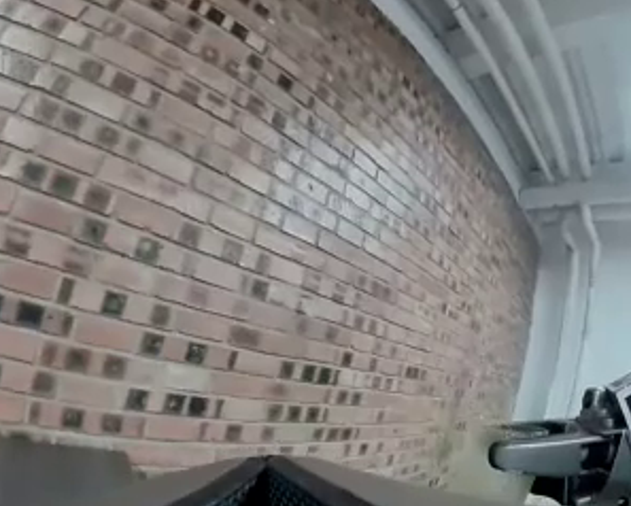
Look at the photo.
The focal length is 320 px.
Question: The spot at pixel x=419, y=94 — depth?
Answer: 130 centimeters

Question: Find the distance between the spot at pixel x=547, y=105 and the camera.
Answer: 152 centimeters

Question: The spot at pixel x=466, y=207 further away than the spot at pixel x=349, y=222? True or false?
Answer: True

